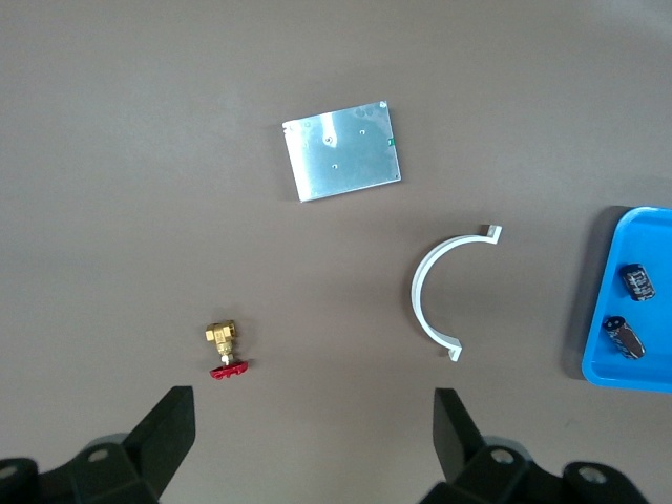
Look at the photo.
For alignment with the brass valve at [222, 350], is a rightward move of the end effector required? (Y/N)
N
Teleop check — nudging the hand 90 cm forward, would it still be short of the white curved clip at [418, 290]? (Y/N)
N
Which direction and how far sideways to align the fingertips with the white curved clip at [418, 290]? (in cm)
Right: 12 cm
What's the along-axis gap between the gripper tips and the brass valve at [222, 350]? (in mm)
390 mm
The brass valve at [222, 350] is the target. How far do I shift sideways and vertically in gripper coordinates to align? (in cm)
Left: 15 cm and down: 10 cm
